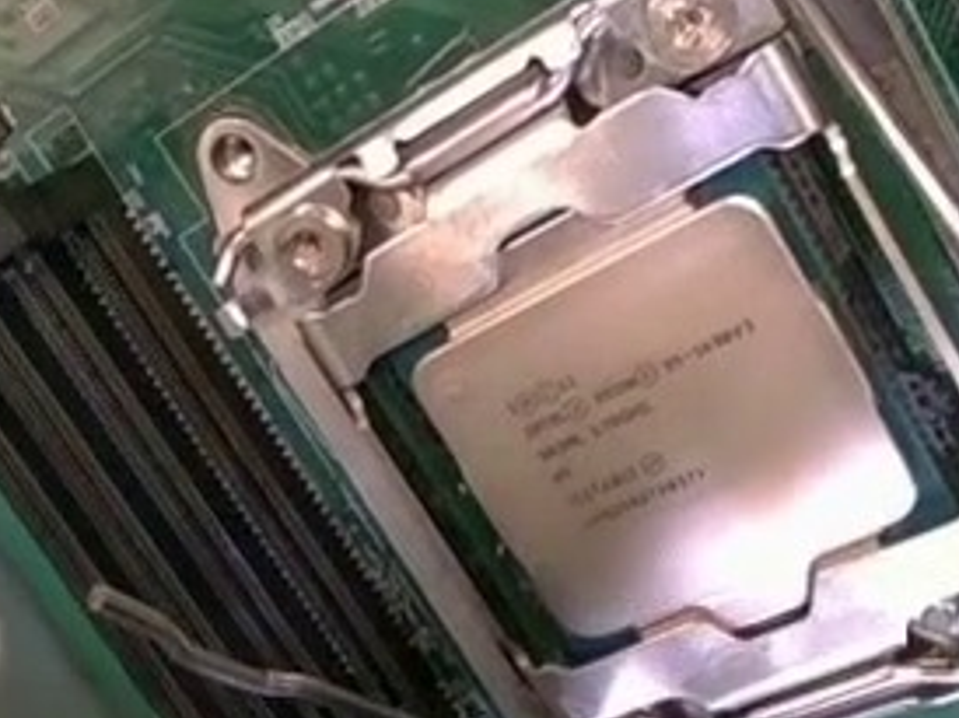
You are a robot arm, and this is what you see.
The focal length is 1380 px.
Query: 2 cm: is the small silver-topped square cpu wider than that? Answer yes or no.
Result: yes
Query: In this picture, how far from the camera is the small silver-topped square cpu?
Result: 14.5 cm
